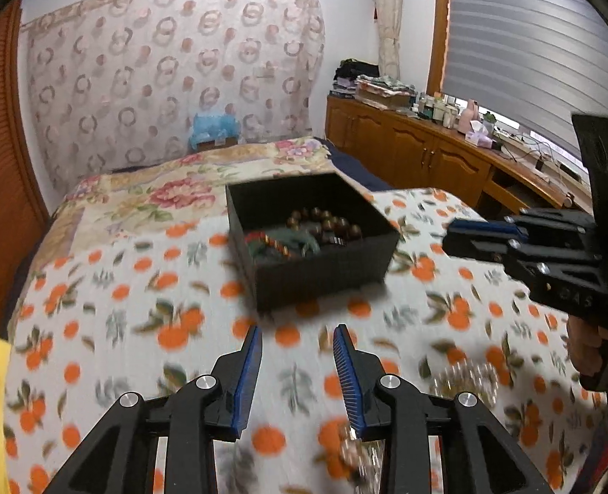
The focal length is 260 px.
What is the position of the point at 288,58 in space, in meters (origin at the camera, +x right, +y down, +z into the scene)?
(-0.107, -1.473, 1.652)

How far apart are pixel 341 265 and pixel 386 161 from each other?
1.672m

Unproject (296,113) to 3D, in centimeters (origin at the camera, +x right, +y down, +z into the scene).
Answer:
(-5.6, -110.4, 195.6)

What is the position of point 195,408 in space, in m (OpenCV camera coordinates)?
(-0.031, 0.046, 0.060)

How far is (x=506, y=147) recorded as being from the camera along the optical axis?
3.816ft

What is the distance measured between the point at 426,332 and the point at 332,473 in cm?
14.0

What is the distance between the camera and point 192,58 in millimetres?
1389

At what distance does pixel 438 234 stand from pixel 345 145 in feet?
6.257

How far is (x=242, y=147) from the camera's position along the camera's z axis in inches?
50.51

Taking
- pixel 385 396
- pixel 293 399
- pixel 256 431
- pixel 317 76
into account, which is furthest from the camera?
pixel 317 76

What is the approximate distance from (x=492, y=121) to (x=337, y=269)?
1665mm

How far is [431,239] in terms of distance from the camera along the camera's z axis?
1.016 ft

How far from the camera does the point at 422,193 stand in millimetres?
411

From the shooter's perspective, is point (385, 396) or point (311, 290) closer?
point (385, 396)

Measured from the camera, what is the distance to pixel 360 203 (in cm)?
26.1

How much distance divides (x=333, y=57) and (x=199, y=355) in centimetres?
237.1

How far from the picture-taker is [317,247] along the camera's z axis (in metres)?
0.248

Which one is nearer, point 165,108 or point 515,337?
point 515,337

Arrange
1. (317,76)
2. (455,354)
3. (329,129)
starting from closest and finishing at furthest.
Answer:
(455,354), (317,76), (329,129)

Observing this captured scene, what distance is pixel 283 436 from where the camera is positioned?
13.3 cm

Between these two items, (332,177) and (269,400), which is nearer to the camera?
(269,400)

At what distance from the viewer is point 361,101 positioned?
1747mm

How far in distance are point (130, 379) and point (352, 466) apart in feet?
0.551
